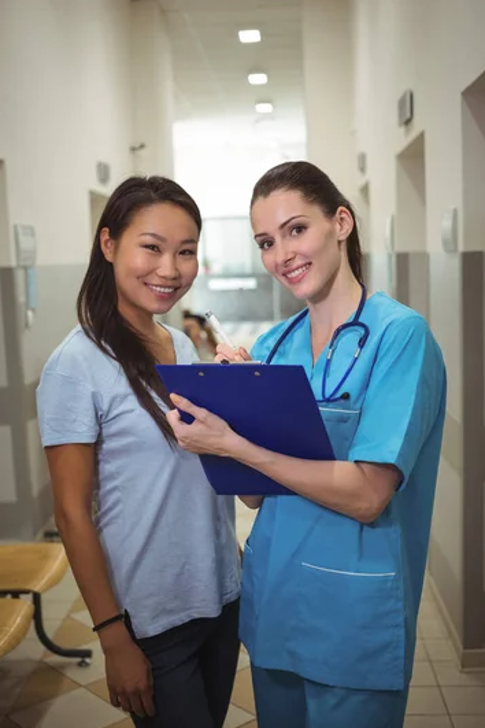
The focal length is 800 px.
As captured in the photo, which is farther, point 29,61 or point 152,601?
point 29,61

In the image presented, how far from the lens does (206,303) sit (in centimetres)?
1328

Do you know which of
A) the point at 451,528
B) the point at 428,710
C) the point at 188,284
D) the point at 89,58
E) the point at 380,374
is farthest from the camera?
the point at 89,58

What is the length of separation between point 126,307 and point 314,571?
616 millimetres

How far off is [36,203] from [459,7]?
2519 millimetres

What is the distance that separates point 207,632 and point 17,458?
2879 mm

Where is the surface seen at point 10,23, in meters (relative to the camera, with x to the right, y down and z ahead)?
(-1.17, -1.71, 4.01)

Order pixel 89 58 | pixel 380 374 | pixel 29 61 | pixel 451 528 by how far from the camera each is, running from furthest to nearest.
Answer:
pixel 89 58 → pixel 29 61 → pixel 451 528 → pixel 380 374

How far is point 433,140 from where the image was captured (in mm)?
3396

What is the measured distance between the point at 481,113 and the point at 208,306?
420 inches

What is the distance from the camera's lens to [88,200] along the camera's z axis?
5.58 metres

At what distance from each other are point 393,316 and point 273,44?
8.04 metres

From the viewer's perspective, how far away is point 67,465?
1.39 meters

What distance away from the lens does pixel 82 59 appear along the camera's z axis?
550 centimetres

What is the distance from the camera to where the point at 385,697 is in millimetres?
1332

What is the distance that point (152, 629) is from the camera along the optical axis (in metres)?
1.45

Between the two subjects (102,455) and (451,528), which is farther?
(451,528)

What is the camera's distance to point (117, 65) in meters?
6.59

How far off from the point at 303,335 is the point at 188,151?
531 inches

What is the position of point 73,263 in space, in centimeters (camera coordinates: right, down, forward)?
(-110, -65, 517)

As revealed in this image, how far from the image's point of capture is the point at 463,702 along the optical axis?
2.78 meters

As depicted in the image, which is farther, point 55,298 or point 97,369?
point 55,298

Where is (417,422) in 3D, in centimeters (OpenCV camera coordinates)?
(27, 9, 125)
